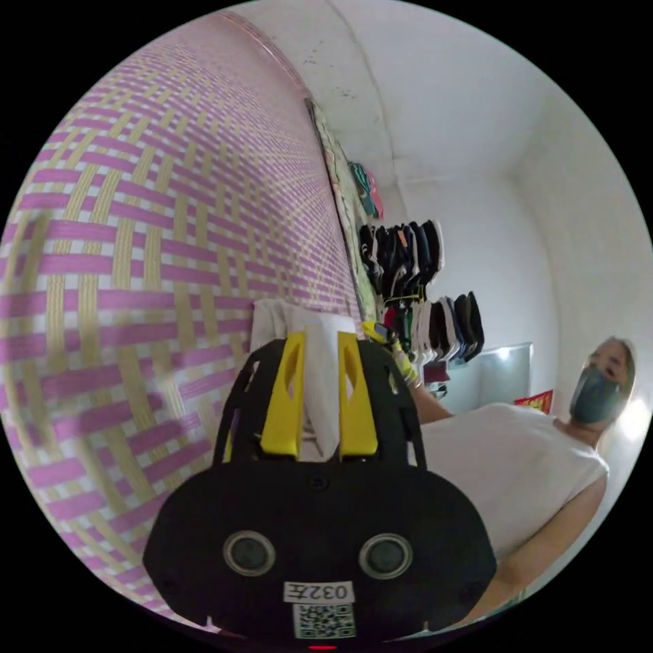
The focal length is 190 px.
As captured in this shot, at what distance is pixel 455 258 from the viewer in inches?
76.42

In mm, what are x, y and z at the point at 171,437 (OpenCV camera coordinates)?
(-136, 91, 117)

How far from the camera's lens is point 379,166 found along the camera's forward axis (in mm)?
1712

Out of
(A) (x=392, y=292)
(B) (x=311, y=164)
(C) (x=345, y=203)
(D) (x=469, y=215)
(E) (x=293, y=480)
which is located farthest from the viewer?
(D) (x=469, y=215)

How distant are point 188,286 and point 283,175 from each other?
17.23 inches

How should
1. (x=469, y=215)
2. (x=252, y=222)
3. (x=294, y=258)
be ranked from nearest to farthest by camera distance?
(x=252, y=222) < (x=294, y=258) < (x=469, y=215)

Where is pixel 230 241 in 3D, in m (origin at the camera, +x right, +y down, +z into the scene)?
(-0.135, -0.125, 0.228)

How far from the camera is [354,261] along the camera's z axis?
90.7cm

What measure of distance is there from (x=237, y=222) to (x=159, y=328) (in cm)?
19.6

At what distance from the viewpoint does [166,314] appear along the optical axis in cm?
14.0

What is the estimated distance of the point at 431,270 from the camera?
0.998 m

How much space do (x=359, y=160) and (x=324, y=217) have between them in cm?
179.5

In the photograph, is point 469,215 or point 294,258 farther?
point 469,215

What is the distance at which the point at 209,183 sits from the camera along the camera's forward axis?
18.8 cm

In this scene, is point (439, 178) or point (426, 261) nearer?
point (426, 261)

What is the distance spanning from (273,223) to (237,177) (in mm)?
118

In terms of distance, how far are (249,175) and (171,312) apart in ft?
1.015

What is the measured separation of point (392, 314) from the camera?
1.033 m

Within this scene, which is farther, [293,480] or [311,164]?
[311,164]

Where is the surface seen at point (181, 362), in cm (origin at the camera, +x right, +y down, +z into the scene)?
(-13.8, 2.9, 14.8)

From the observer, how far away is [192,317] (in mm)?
167

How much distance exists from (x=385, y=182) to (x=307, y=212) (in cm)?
232.7

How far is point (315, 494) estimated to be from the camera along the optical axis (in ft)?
0.140
